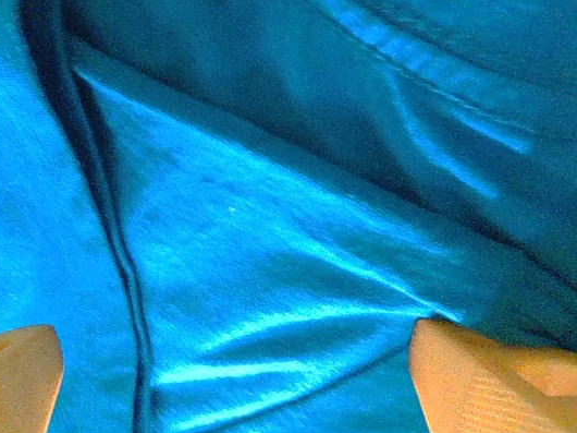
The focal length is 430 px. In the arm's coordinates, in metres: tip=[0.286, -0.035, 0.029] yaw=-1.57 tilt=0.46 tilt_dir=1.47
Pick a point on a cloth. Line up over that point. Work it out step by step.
Cloth: at (232, 149)
Going straight down, the gripper lands at: (259, 309)
Offset right in the picture ≈ -0.007 m
Offset up in the picture ≈ 0.040 m
Picture right, in the arm's axes = (cos(yaw), sin(yaw)) = (cos(-1.57), sin(-1.57)) = (0.001, -1.000)
Picture up, in the arm's axes = (-sin(yaw), cos(yaw)) = (1.000, 0.001)
Move = offset right × picture right + offset up × picture up = -0.007 × (0.001, -1.000) + 0.040 × (1.000, 0.001) = (0.040, 0.007) m
Target = tip + move = (0.286, -0.035) + (0.040, 0.007) = (0.326, -0.028) m
Distance to move = √(0.040² + 0.007²) = 0.041 m
Lined up before moving (within 0.02 m)? 0.041 ≥ 0.02, so no
